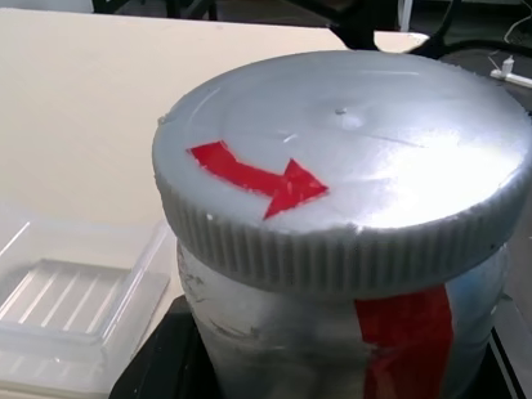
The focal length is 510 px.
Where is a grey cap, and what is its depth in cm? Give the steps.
Position in the image: (339, 171)
Edge pixels: (156, 174), (530, 174)
Size in the image = 530 − 156 = 374 px
True size ≈ 5.3 cm
Depth = focal length × true size / size in the image = 510 × 5.3 / 374 = 7.2 cm
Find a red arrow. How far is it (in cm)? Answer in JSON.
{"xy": [290, 188], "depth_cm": 6.9}
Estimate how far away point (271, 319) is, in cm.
7.5
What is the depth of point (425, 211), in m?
0.064
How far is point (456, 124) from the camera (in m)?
0.080
